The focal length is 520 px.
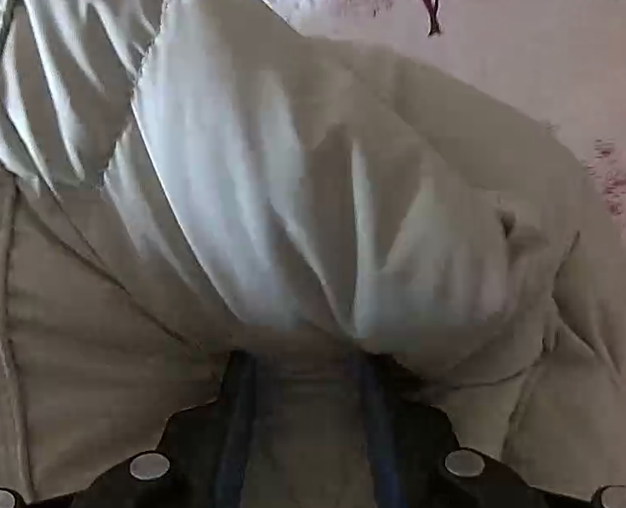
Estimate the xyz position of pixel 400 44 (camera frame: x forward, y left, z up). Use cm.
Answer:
(24.1, -4.4, 10.5)

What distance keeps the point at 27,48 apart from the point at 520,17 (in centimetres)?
22.8

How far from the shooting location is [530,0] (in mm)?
232

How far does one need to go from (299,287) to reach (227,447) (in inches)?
1.28

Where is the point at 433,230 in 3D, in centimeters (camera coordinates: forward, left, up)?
(9.0, -2.1, 0.4)

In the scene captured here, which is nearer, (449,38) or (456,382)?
(456,382)

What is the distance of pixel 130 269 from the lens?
0.363 ft

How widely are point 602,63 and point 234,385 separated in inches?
8.33

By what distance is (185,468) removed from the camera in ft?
0.26

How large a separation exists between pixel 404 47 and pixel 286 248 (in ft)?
0.61

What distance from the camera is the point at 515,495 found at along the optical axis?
6.7 centimetres

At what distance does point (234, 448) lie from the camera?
0.09m

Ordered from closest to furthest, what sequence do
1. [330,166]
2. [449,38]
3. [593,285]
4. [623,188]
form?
[330,166]
[593,285]
[623,188]
[449,38]

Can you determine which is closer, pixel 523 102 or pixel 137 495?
pixel 137 495

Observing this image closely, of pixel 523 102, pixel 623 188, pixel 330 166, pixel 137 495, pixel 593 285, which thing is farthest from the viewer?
pixel 523 102

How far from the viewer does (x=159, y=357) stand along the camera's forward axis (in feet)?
0.39

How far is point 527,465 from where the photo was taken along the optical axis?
0.10 m

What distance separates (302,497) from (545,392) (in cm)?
6.0

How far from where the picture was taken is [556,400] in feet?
0.34

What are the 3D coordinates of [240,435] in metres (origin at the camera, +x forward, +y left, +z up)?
(0.090, 0.013, -0.034)

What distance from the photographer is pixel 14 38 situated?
101 mm

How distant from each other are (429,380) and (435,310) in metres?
0.02

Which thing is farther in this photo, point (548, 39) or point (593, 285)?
point (548, 39)
